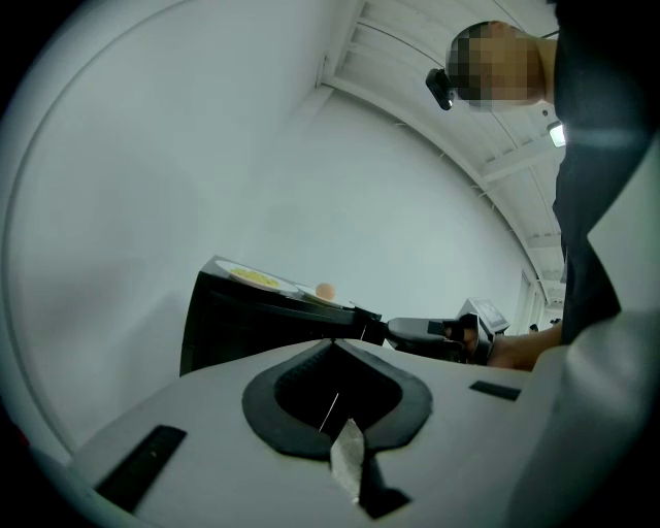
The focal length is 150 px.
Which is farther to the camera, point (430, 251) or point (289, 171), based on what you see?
point (430, 251)

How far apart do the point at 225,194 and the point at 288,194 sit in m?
0.398

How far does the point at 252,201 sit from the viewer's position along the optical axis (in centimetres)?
90.6

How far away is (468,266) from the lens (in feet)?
4.309

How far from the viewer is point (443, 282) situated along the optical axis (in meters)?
1.233

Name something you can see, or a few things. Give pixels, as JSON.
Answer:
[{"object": "fridge", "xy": [238, 320]}]

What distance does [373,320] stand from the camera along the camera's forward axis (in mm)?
352

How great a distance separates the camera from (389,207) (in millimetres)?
1132

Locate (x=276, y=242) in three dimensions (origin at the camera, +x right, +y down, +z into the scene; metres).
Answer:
(-0.343, -0.129, 0.950)

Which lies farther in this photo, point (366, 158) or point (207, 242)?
point (366, 158)

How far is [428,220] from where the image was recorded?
1213 millimetres

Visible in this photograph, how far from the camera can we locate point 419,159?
4.015ft

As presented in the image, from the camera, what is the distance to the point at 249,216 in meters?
0.905

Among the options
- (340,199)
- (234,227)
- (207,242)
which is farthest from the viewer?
(340,199)

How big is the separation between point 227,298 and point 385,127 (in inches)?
70.33

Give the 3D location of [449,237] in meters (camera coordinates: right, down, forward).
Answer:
(1.119, -0.242, 1.261)

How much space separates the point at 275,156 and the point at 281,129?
27.0cm

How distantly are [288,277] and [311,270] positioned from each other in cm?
15.8
